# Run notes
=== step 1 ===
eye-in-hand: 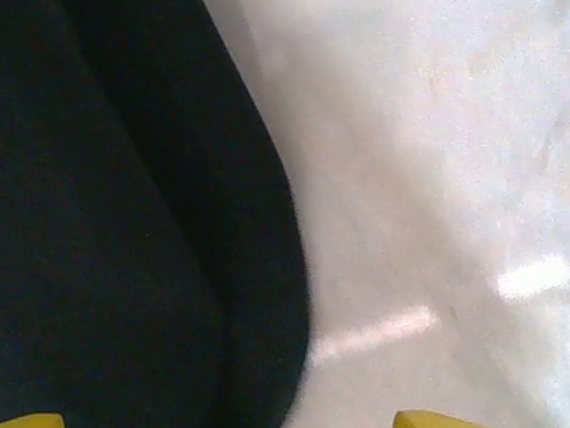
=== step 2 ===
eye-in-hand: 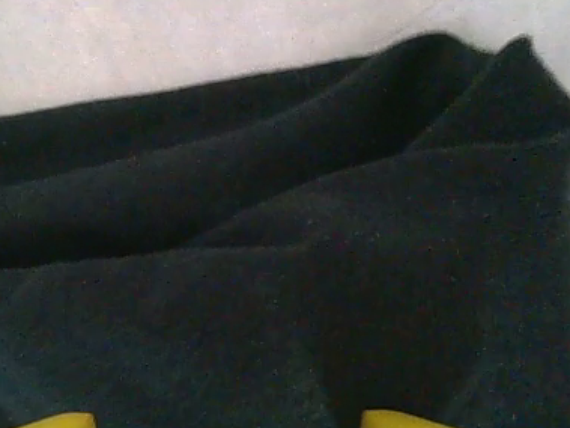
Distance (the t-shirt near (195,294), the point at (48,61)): 0.070m
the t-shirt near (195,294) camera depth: 0.104m
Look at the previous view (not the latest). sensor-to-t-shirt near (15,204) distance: 0.134m
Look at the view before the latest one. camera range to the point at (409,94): 0.145m
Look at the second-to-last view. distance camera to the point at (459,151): 0.147m
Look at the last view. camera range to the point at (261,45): 0.125m
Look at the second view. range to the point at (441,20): 0.119m
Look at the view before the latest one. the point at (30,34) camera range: 0.134m
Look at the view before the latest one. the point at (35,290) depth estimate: 0.138m
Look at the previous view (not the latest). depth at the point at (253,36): 0.144m
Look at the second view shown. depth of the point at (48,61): 0.133m
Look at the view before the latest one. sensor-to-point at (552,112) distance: 0.143m
